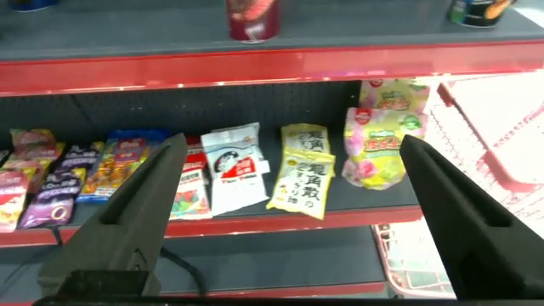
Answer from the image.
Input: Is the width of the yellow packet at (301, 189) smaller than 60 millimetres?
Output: No.
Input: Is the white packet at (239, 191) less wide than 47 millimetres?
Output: No.
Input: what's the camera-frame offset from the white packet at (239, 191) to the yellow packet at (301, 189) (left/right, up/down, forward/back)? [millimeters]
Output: 147 millimetres right, 4 millimetres up and 2 millimetres back.
